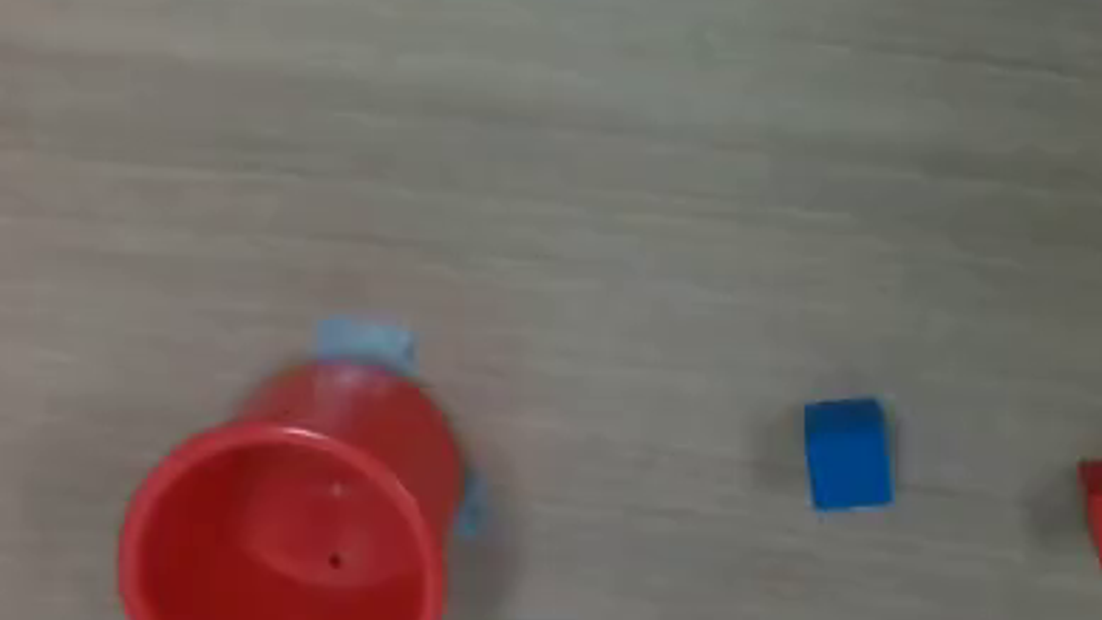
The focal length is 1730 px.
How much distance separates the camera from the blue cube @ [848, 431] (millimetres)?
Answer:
540 mm
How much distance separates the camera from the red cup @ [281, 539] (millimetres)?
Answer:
575 mm
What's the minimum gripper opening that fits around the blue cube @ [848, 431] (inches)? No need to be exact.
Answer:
1 in
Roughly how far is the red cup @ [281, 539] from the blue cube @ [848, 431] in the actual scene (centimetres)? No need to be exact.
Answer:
19 cm
